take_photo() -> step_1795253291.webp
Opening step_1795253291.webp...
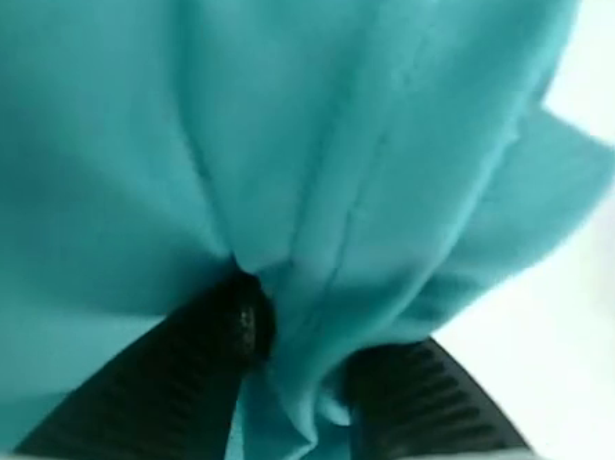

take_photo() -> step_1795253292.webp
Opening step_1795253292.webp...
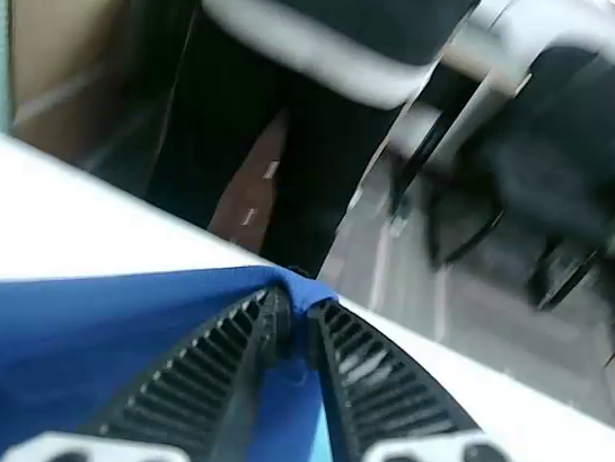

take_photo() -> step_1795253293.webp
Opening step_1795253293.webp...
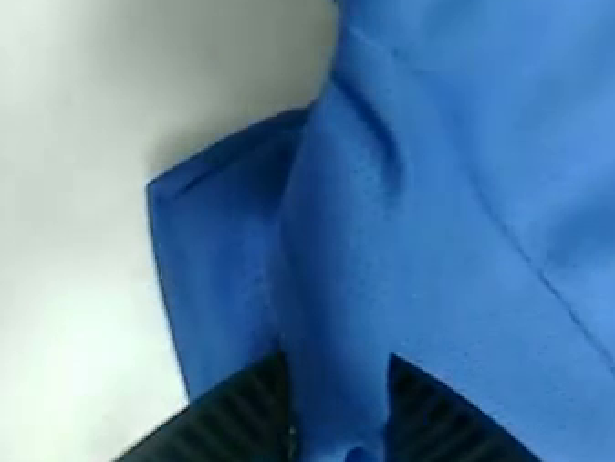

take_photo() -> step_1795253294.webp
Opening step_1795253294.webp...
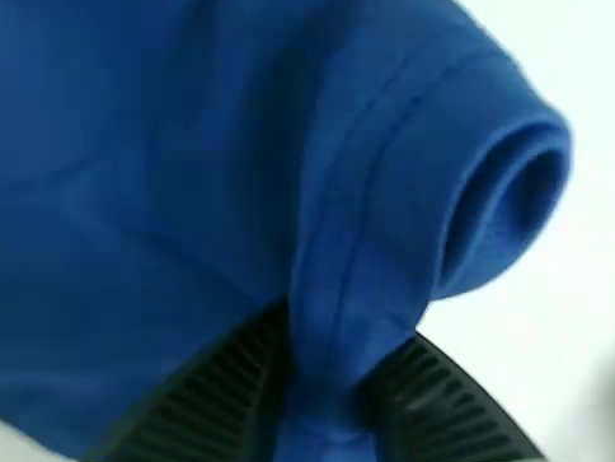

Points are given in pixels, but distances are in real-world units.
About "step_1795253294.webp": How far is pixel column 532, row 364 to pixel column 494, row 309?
Around 0.026 metres.

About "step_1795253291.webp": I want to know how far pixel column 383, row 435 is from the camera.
Around 0.088 metres.

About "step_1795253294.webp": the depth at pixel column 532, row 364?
Around 0.193 metres.

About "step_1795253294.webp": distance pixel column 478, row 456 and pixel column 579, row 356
Around 0.128 metres.

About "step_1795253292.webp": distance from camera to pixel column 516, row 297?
Around 1.798 metres.

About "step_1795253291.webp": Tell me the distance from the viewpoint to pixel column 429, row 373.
Around 0.100 metres.

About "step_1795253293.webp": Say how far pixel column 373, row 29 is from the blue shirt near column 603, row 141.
Around 0.047 metres.

